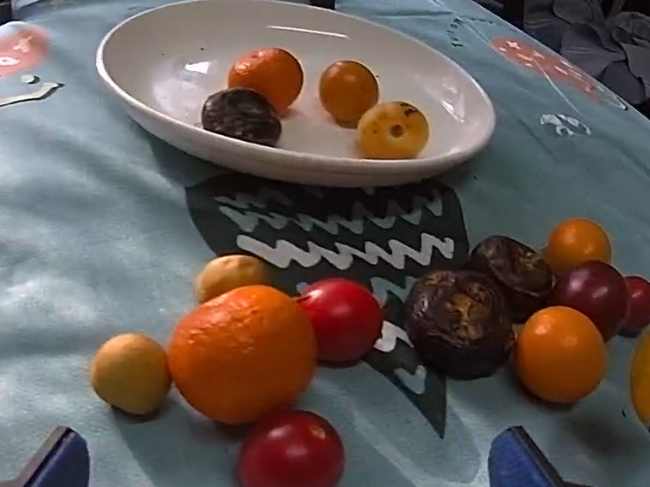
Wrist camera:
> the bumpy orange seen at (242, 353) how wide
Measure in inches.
1.7 in
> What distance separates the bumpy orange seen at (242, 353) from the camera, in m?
0.145 m
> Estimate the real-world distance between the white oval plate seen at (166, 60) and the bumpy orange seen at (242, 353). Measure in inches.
10.9 in
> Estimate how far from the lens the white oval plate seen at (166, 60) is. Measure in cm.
34.3 cm
